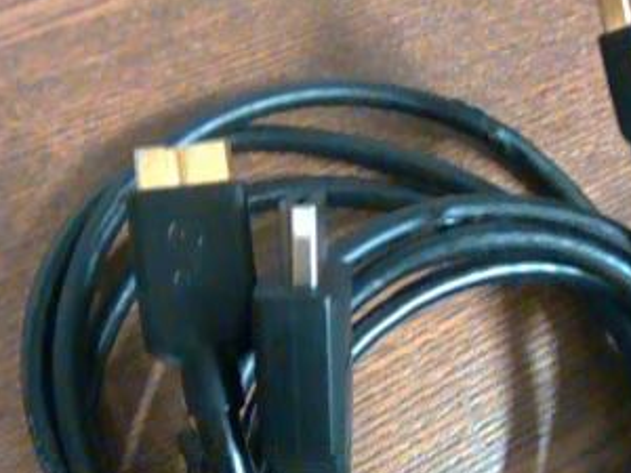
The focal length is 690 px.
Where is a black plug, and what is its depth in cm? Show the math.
Location: (303, 392)
Endpoints: (257, 388), (350, 388)
Span in the image = 350 - 257 = 93 px
Physical span: about 1.2 cm
Distance from the camera = focal length * physical span / span in the image = 690 * 1.2 / 93 = 8.9 cm
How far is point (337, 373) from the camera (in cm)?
8.7
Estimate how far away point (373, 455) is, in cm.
13.9
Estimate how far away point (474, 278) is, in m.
0.132
